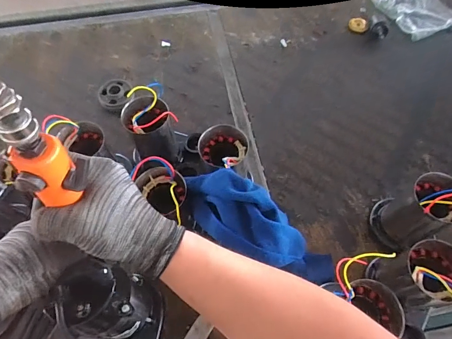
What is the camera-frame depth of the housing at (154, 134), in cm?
70.0
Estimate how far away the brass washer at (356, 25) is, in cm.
103.6
